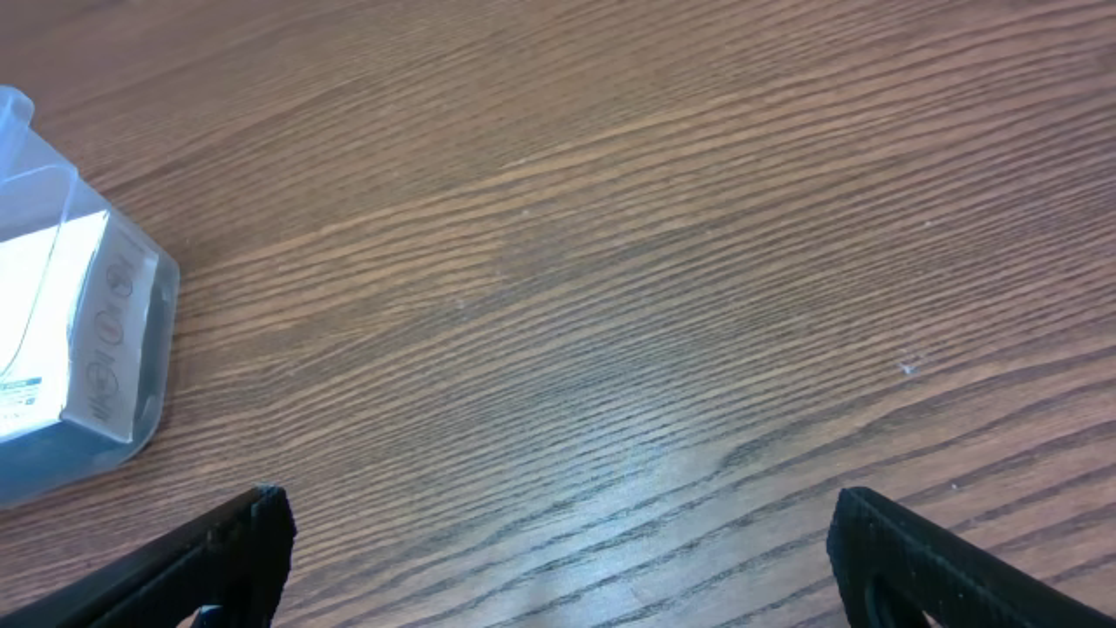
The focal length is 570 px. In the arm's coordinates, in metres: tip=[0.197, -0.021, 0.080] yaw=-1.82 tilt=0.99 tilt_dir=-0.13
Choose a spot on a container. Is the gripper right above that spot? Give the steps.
Container: at (88, 273)
Where the gripper would land: (608, 581)
Gap right in the picture ≈ -0.205 m
Gap up in the picture ≈ 0.113 m
Picture right, in the arm's axes = (cos(yaw), sin(yaw)) = (cos(-1.82), sin(-1.82)) = (-0.247, -0.969)
Picture up, in the arm's axes = (-sin(yaw), cos(yaw)) = (0.969, -0.247)
Move = gap right × picture right + gap up × picture up = -0.205 × (-0.247, -0.969) + 0.113 × (0.969, -0.247) = (0.160, 0.171) m
New position = tip + move = (0.197, -0.021) + (0.160, 0.171) = (0.357, 0.150) m
Length of the move = √(0.160² + 0.171²) = 0.234 m
Lined up (within 0.02 m)? 0.234 ≥ 0.02, so no
